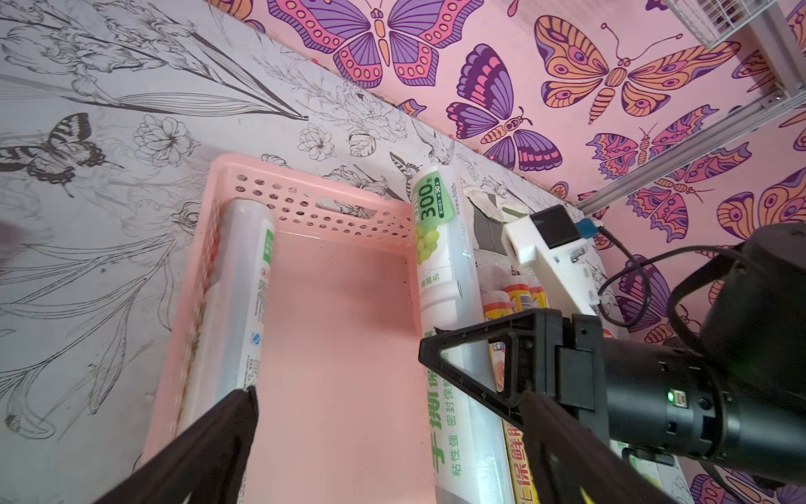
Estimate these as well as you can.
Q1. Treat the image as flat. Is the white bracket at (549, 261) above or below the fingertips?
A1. Above

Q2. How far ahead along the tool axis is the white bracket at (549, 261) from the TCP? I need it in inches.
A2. Roughly 3.7 inches

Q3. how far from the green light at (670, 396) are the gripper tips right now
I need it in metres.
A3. Roughly 0.159 metres

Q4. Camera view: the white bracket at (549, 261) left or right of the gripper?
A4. Right

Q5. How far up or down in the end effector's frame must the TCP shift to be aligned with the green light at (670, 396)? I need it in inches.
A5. Down 1.8 inches

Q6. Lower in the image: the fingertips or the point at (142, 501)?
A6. The point at (142, 501)

